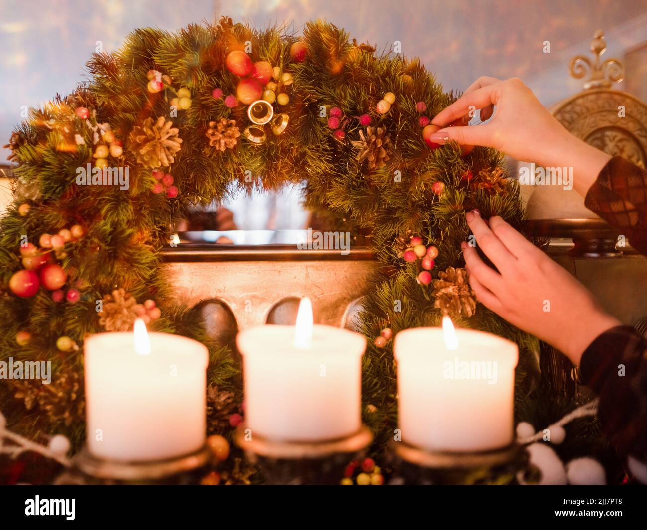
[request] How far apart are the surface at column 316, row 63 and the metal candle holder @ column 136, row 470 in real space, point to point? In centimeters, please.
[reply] 33.2 cm
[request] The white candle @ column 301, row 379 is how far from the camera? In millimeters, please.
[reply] 321 mm
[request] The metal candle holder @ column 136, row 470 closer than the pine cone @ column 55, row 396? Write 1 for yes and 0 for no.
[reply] 1
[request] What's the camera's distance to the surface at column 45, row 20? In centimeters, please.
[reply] 57.6 cm
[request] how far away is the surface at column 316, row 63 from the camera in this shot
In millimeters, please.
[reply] 482 mm
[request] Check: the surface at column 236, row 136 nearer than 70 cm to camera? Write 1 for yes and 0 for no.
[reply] 1
